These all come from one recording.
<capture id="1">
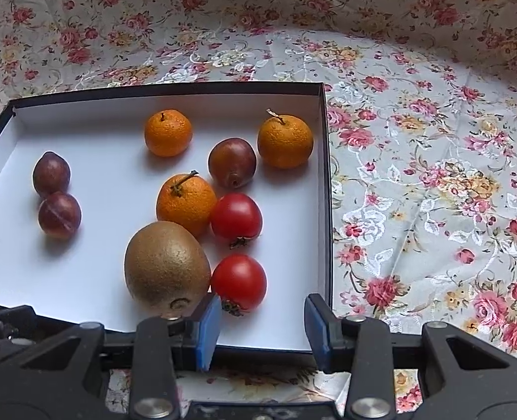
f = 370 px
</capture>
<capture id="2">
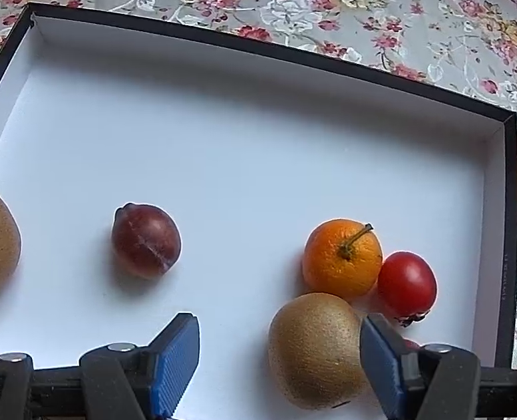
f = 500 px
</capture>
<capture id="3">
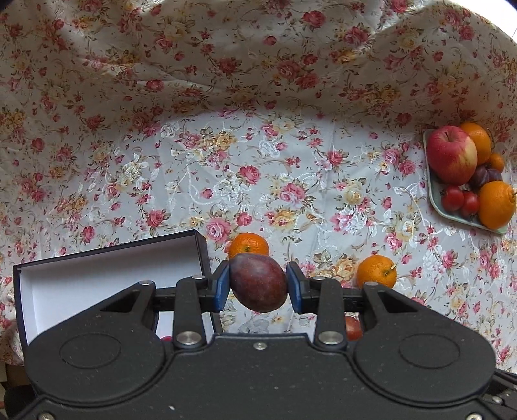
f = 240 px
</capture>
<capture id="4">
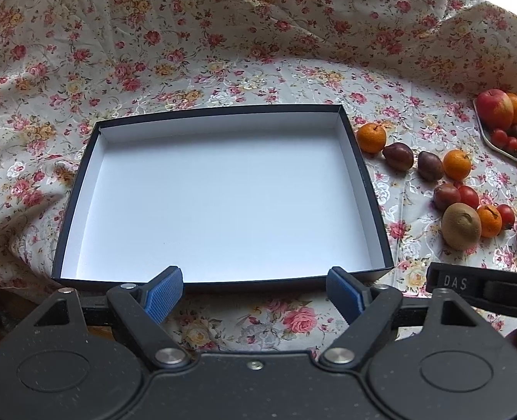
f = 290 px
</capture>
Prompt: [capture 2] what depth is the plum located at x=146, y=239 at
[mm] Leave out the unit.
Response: 247

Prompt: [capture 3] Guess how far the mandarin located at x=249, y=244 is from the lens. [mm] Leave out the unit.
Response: 228

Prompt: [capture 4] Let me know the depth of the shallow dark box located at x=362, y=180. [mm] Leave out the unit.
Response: 293

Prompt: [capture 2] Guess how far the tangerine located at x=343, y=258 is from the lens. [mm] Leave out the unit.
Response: 251

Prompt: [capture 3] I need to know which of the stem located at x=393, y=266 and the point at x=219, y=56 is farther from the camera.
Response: point at x=219, y=56

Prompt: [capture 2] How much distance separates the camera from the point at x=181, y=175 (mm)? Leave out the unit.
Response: 293

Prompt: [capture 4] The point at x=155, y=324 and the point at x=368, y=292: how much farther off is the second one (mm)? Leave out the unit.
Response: 27

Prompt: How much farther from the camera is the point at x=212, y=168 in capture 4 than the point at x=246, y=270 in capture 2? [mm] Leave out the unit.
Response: 60

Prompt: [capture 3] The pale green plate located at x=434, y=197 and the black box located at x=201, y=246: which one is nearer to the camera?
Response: black box

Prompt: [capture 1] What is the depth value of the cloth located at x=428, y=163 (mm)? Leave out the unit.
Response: 291

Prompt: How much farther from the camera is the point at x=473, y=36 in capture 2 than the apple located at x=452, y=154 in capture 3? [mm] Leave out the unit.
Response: 145

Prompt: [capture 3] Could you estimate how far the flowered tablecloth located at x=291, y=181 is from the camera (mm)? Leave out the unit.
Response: 282

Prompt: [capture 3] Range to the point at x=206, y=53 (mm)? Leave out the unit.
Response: 262

